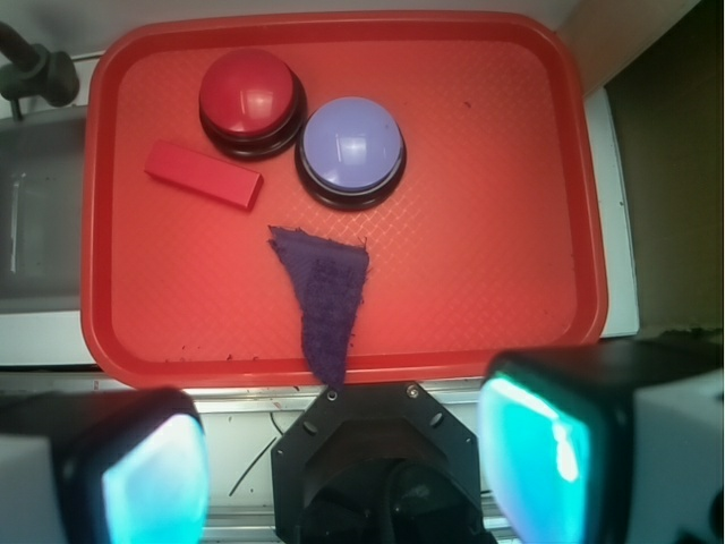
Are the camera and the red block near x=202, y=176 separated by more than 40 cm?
No.
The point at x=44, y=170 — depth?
31 cm.
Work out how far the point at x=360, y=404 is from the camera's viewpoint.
27 cm.
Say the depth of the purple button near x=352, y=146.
27 cm.
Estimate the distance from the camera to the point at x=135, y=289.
29 cm.
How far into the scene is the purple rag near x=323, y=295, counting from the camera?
28 cm.
